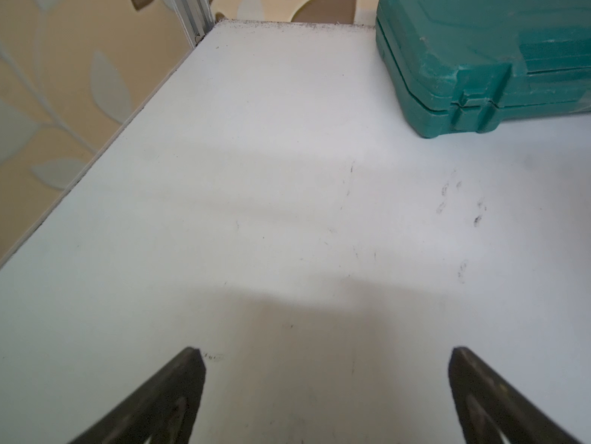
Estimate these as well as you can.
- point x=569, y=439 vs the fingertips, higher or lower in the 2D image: lower
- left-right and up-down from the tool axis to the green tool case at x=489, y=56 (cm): 11.4 right, then 10.2 up
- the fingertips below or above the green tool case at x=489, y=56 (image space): below
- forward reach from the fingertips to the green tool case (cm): 14.3
